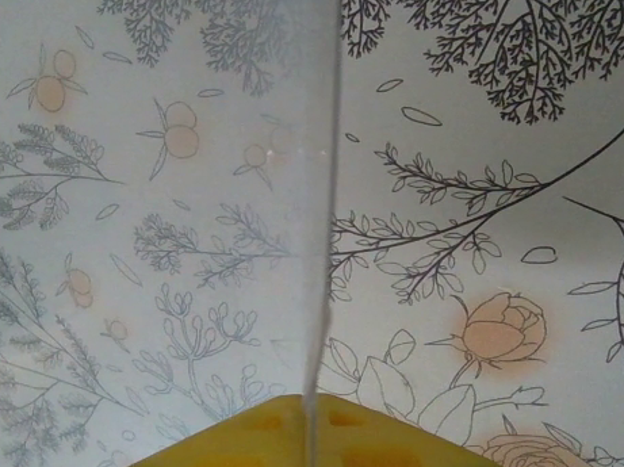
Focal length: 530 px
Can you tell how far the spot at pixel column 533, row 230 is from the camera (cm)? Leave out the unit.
11

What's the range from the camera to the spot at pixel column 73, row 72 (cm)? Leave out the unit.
15

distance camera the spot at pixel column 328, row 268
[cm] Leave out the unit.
13

